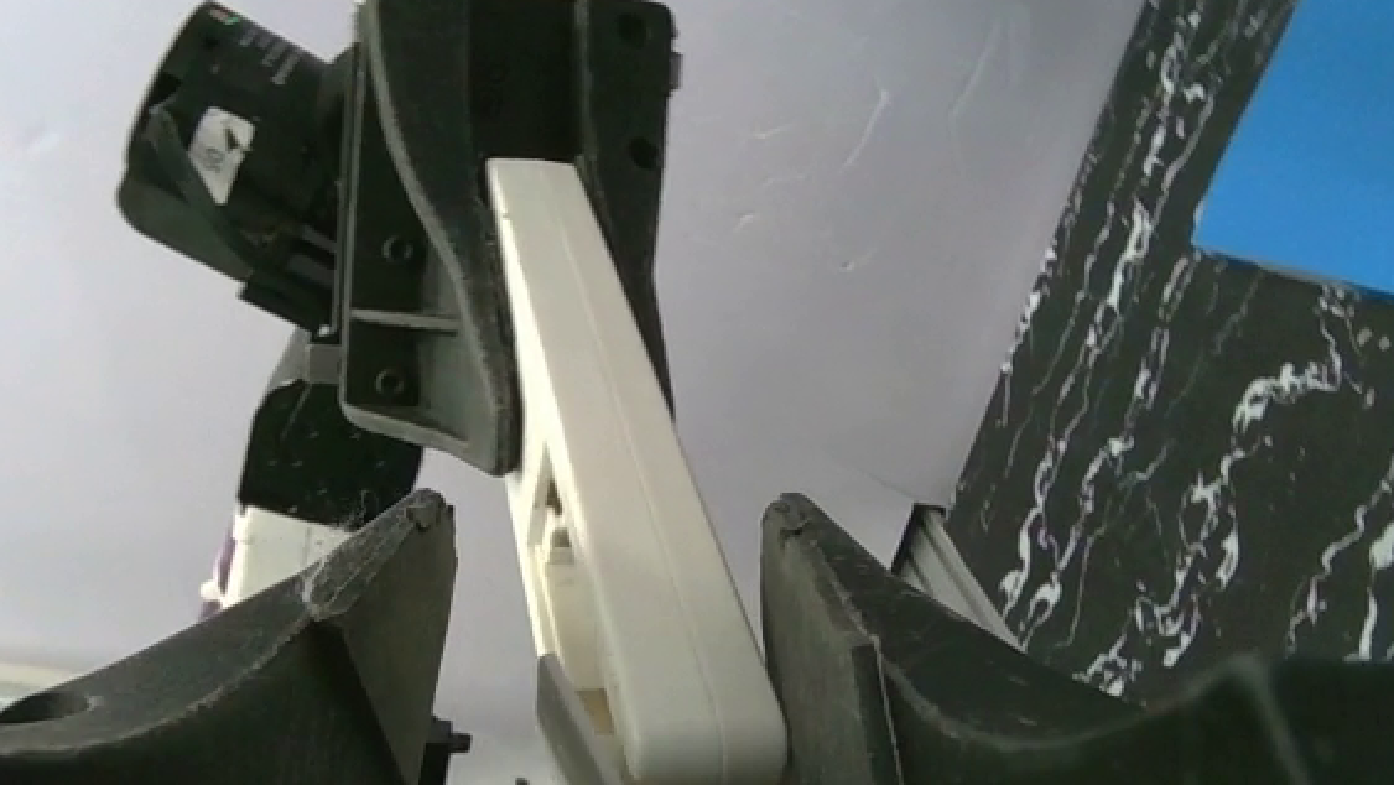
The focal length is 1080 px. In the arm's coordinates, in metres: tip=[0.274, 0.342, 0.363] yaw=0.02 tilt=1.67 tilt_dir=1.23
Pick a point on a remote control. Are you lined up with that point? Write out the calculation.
Remote control: pixel (607, 429)
Where the gripper would land, going straight down: (598, 516)
Gap right in the image ≈ 0.007 m
Gap up in the image ≈ 0.013 m
Image right, in the arm's axes = (cos(yaw), sin(yaw)) = (cos(0.02), sin(0.02)) = (1.000, 0.020)
Image up, in the arm's axes = (-sin(yaw), cos(yaw)) = (-0.020, 1.000)
Move = gap right * image right + gap up * image up = 0.007 * (1.000, 0.020) + 0.013 * (-0.020, 1.000) = (0.007, 0.013) m
New position = tip + move = (0.274, 0.342) + (0.007, 0.013) = (0.281, 0.355) m
Distance to move = sqrt(0.007^2 + 0.013^2) = 0.015 m
Lined up (within 0.02 m)? 0.015 < 0.02, so yes
